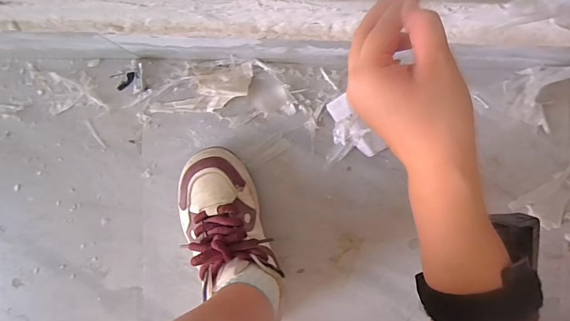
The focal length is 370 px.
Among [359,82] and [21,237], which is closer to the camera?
[359,82]

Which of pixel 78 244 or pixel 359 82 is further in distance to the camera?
pixel 78 244

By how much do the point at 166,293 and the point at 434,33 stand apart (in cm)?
49.4

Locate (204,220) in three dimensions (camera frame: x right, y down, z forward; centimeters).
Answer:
(-10.0, 7.5, 45.5)

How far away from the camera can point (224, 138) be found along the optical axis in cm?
52.1

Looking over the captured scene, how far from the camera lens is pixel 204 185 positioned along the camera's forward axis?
1.517 feet

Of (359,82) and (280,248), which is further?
(280,248)

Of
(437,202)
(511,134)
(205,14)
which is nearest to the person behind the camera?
(437,202)

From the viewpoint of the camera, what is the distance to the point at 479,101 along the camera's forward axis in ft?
1.627

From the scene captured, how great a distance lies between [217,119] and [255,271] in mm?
220

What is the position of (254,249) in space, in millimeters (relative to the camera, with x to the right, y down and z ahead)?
(-36, 105, 430)

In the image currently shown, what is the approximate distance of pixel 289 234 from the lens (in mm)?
528

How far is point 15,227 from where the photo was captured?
0.537 metres

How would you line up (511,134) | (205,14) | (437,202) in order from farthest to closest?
(511,134) → (205,14) → (437,202)

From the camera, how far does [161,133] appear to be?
0.526 meters

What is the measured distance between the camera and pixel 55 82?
51.7 centimetres

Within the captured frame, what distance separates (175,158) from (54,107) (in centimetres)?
18.7

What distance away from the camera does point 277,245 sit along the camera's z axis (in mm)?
530

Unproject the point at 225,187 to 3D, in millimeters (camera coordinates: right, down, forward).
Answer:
(-75, 34, 461)

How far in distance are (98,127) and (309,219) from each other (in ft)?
1.085

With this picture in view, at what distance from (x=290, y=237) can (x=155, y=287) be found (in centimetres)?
21.3

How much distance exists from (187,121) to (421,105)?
0.382 metres

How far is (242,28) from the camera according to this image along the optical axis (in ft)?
1.267
